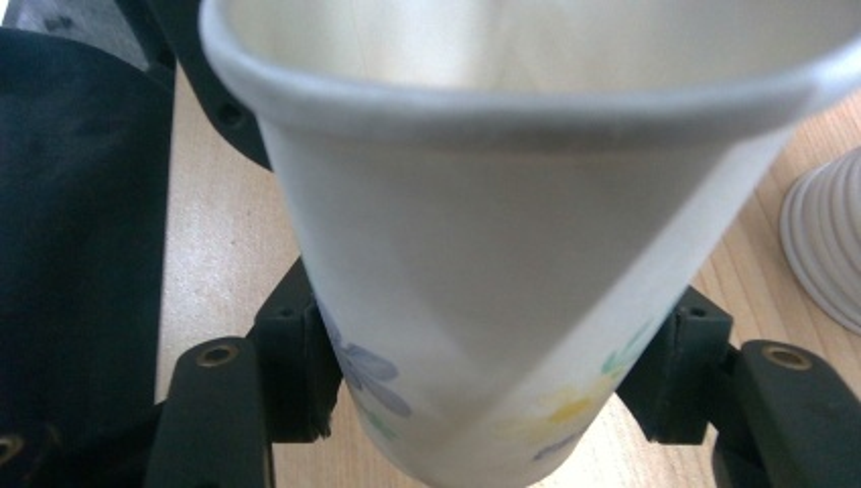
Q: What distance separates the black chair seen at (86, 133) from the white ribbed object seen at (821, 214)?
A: around 307 mm
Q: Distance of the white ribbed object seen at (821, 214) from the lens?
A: around 149 mm
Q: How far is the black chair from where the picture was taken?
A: around 210 mm
